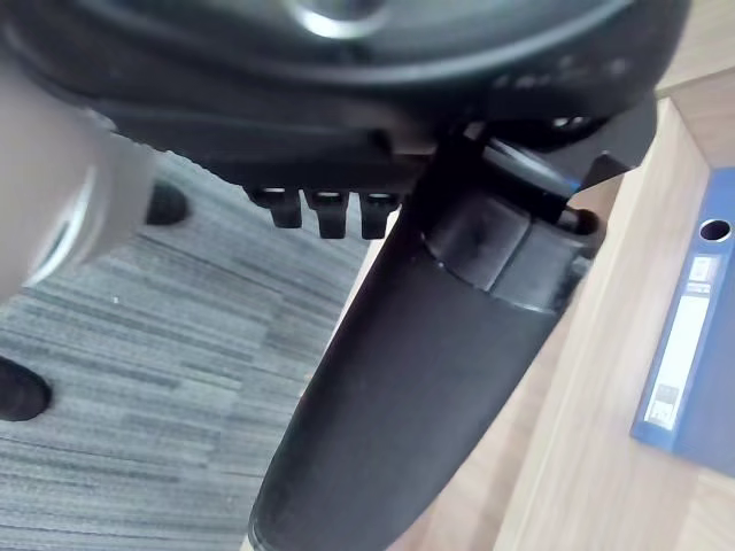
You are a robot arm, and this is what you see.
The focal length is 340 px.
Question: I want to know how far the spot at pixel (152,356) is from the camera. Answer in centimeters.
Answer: 53.1

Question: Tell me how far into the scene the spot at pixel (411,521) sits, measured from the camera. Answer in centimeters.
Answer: 7.2

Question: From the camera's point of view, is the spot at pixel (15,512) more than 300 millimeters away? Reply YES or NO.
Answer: YES

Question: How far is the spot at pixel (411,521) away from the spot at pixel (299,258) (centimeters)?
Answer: 58.9

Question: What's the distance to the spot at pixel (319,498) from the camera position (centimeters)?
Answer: 6.7

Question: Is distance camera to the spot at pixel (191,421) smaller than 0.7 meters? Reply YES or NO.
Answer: YES

